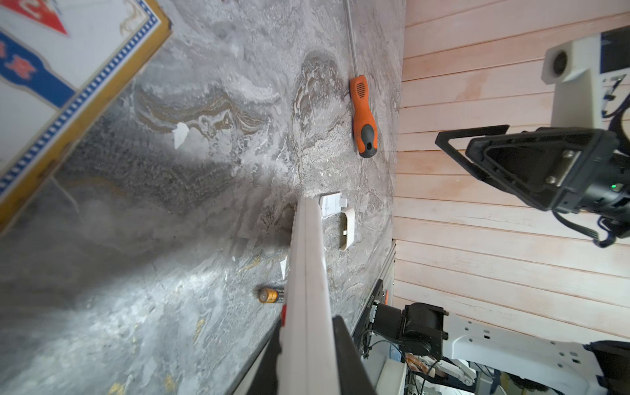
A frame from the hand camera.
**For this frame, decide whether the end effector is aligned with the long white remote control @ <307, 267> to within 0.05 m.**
yes

